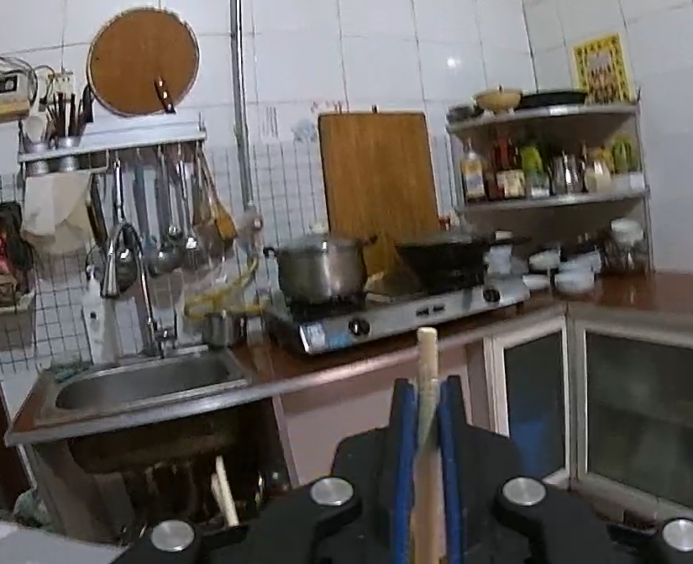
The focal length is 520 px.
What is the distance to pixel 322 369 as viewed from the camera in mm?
1157

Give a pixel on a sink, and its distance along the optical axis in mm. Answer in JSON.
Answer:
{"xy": [137, 386], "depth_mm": 1164}

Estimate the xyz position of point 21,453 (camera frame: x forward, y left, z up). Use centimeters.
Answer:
(137.6, 107.6, -55.7)

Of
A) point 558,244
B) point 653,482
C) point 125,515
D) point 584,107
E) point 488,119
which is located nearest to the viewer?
point 653,482

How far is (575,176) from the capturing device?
171.2 centimetres

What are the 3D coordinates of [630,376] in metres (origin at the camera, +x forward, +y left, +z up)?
(1.295, -0.796, -0.282)

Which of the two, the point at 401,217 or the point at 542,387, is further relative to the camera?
the point at 401,217

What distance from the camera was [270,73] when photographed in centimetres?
163.4

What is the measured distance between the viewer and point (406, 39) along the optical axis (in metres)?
1.831

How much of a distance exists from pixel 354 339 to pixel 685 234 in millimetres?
1268

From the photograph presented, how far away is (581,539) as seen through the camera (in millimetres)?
61

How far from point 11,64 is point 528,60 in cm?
208.3

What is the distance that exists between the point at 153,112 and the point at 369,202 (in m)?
0.795

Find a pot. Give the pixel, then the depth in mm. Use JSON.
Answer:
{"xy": [322, 268], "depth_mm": 1345}

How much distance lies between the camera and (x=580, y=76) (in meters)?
1.869

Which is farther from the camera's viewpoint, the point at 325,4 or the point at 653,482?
the point at 325,4

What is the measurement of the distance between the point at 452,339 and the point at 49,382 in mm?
1101

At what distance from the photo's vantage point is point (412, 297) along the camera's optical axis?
1.414 meters

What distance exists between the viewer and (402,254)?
1.562m
